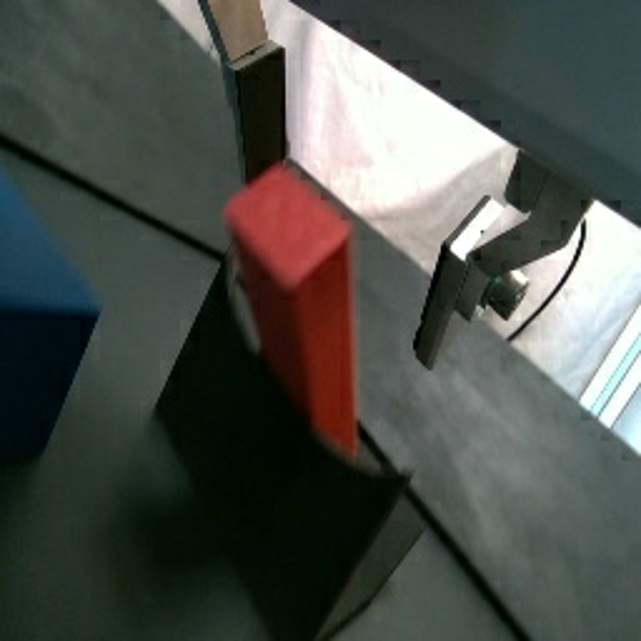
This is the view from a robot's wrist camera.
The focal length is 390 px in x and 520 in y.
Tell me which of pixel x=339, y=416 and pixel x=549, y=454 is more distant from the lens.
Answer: pixel x=549, y=454
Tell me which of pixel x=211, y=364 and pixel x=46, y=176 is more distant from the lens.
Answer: pixel x=46, y=176
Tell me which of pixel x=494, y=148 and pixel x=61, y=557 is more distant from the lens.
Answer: pixel x=494, y=148
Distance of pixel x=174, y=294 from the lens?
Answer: 0.34m
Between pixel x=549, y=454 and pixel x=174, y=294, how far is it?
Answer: 0.37m
